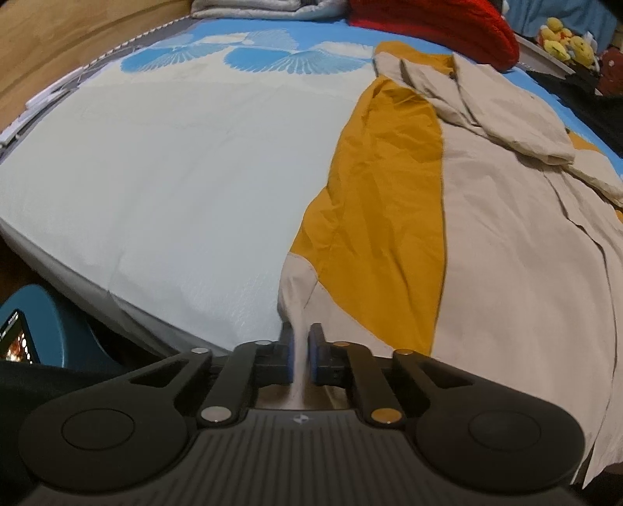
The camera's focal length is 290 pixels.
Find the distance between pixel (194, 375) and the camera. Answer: I'd estimate 8 cm.
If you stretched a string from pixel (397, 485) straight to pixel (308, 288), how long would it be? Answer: Straight line: 14 cm.
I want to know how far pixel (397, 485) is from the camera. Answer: Pixel (397, 485) sits about 4 cm away.
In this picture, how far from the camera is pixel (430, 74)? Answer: That's 39 cm.
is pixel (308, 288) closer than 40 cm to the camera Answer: Yep.
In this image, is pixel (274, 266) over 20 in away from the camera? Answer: Nope.
